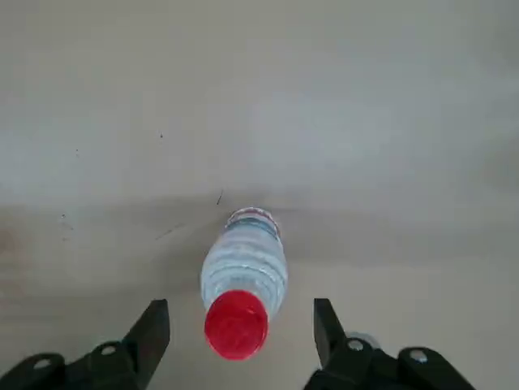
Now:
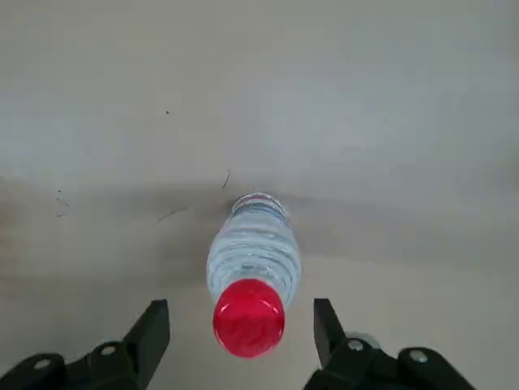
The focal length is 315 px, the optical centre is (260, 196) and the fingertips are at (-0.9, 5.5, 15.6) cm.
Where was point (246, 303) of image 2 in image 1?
[233, 312]
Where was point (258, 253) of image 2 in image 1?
[245, 265]
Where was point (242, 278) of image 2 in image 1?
[230, 289]
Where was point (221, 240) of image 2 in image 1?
[213, 255]
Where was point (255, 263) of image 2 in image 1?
[243, 275]
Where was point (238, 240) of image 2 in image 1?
[228, 254]
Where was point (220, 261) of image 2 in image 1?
[212, 273]
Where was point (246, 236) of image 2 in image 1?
[235, 250]
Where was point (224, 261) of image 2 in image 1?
[215, 273]
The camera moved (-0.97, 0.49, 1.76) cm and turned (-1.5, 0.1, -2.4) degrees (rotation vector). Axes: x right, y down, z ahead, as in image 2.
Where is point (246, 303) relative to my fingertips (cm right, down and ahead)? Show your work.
Match in image 1: (233, 312)
Lens distortion: small
Without the rotation = (233, 312) rotated by (1.5, -0.1, 2.4) degrees = (228, 302)
Shift in x = 228 - 246 = -18 px
Pixels from centre = 228 - 260 = -32 px
Depth = (focal length * move right - pixels from centre * move ahead) / shift = (315 * (-0.97) - (-32) * 1.76) / (-18) = (-305.55 - (-56.32)) / (-18) = -249.23 / (-18) = 13.8 cm
Right of the camera = (x - centre x) * depth / focal length = (246 - 260) * 13.8 / 315 = -0.6 cm
Down from the camera = (y - centre y) * depth / focal length = (303 - 196) * 13.8 / 315 = 4.7 cm
Offset = (right, down, depth) - fingertips = (-0.6, 4.7, 13.8) - (-0.9, 5.5, 15.6) = (0.3, -0.8, -1.8) cm
If I closed now, would that point be between the fingertips? yes
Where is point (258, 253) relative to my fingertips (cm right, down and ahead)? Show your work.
Match in image 1: (245, 265)
Lens distortion: small
Without the rotation = (245, 265) rotated by (1.5, -0.1, 2.4) degrees = (242, 256)
Shift in x = 242 - 258 = -16 px
Pixels from centre = 242 - 260 = -18 px
Depth = (focal length * move right - pixels from centre * move ahead) / shift = (315 * (-0.97) - (-18) * 1.76) / (-16) = (-305.55 - (-31.68)) / (-16) = -273.87 / (-16) = 17.1 cm
Right of the camera = (x - centre x) * depth / focal length = (258 - 260) * 17.1 / 315 = -0.1 cm
Down from the camera = (y - centre y) * depth / focal length = (253 - 196) * 17.1 / 315 = 3.1 cm
Offset = (right, down, depth) - fingertips = (-0.1, 3.1, 17.1) - (-0.9, 5.5, 15.6) = (0.8, -2.4, 1.5) cm
If I closed now, would that point be between the fingertips? no
